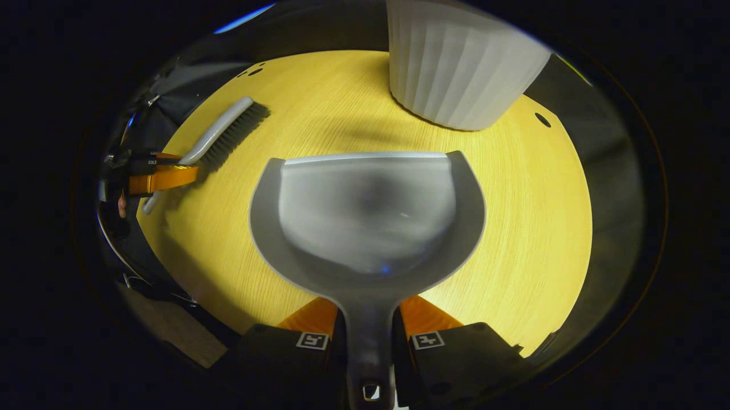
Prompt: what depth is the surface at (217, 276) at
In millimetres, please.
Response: 153 millimetres.

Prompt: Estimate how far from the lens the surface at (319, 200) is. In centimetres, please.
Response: 17.6 centimetres.

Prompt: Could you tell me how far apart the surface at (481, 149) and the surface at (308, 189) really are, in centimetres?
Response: 22.0 centimetres.

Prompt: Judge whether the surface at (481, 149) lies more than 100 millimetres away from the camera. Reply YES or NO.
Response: YES.

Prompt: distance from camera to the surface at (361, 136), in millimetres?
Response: 204 millimetres.

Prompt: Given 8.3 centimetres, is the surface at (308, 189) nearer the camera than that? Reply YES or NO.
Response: NO.

